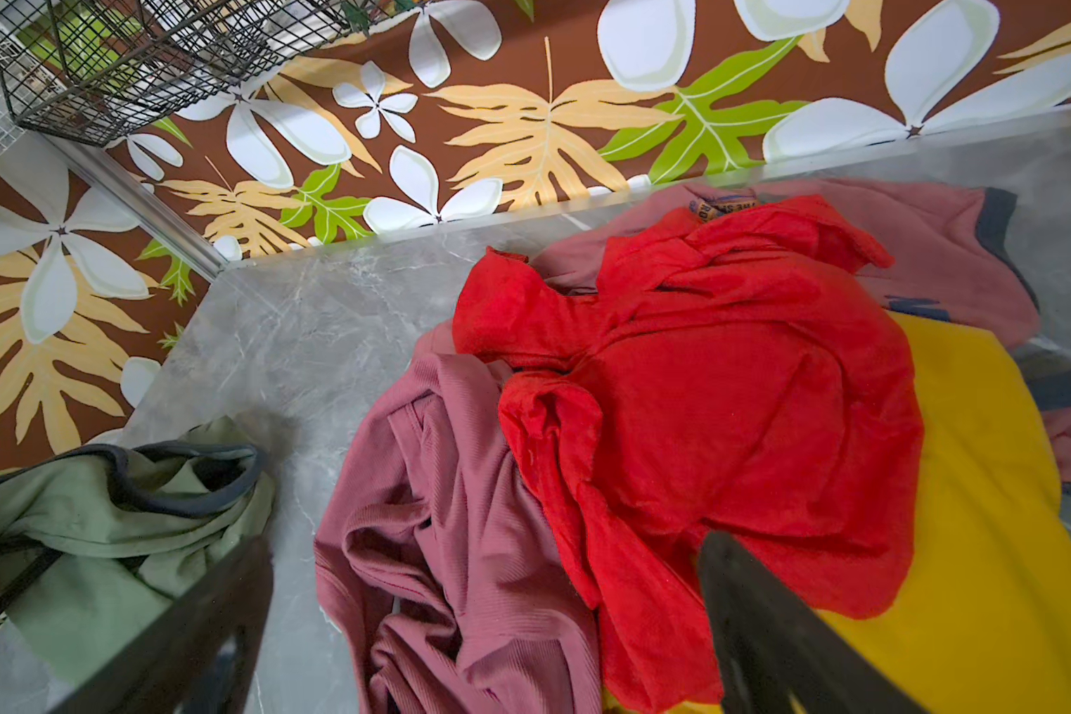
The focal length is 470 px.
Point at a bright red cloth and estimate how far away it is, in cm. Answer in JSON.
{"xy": [709, 399], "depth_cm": 25.3}
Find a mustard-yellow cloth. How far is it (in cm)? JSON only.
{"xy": [991, 639], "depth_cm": 21.2}
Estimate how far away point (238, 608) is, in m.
0.081
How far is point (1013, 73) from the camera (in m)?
0.373
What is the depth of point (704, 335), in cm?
26.4
